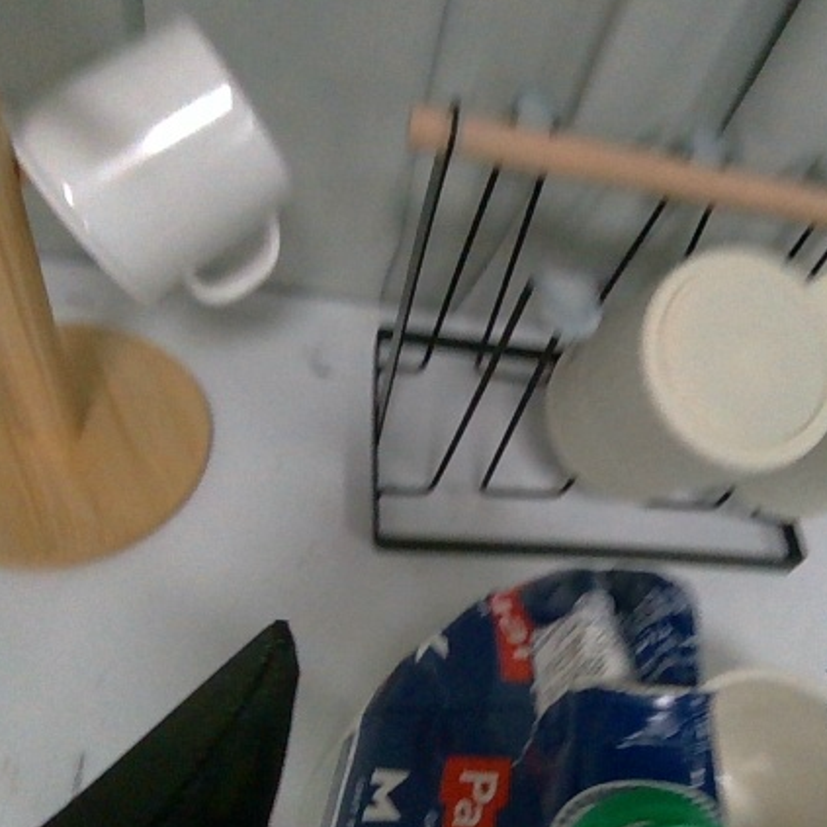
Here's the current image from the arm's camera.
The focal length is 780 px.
| the cup at [155, 161] width (real) (mm) | 66 |
